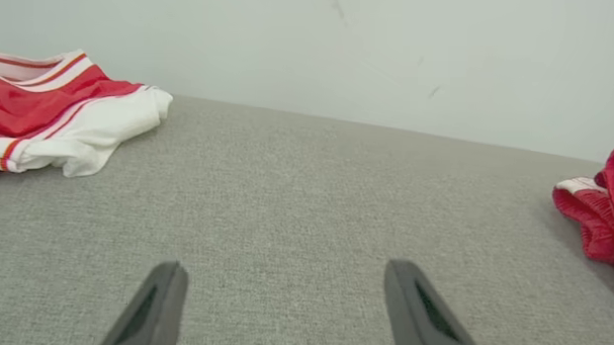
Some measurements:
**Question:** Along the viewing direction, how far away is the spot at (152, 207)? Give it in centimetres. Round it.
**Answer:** 27

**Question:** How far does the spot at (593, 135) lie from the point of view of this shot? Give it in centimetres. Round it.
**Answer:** 77

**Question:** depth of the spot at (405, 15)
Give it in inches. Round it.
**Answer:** 25

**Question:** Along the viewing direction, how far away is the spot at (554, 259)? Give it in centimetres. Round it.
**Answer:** 32

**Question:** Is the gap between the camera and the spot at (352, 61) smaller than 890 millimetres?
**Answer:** Yes.

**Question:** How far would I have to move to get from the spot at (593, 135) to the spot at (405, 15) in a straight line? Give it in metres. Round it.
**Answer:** 0.35

